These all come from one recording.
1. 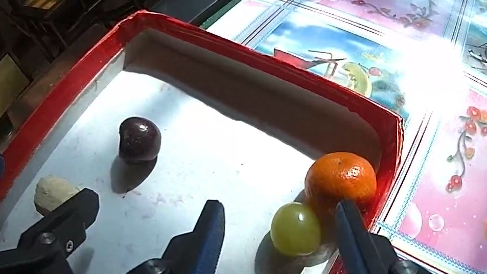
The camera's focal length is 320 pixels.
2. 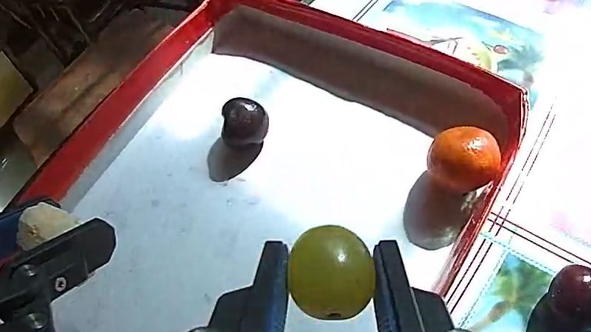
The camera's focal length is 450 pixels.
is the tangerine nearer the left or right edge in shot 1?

Right

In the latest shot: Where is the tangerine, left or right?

Right

